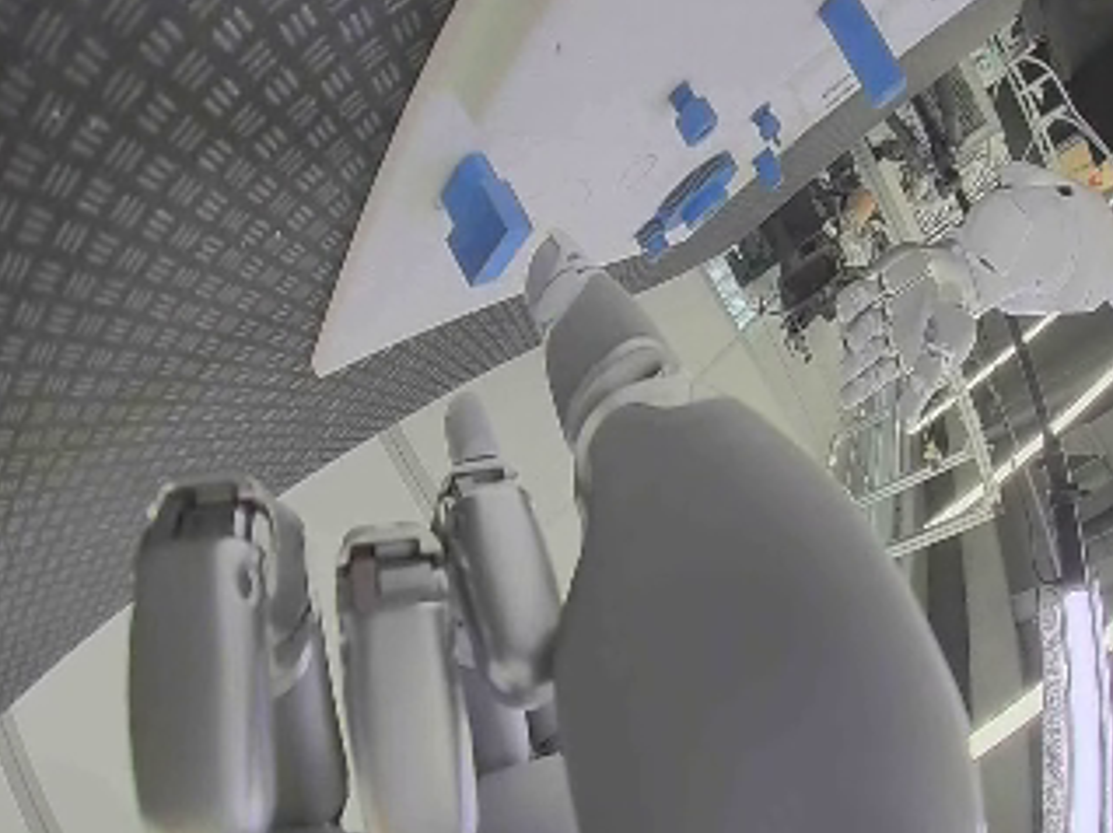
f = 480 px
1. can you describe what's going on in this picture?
a grey robot hand is in the foreground, near a pale tabletop with several blue parts on it. there's dark patterned flooring or matting on the left, and on the right a cluttered room with another whitish robot hand and some metal frames. the view is tilted.
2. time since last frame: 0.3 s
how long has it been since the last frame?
it's been 0.3 s since the last frame.
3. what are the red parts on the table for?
the parts are blue, not red.
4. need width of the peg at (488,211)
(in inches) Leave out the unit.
0.9
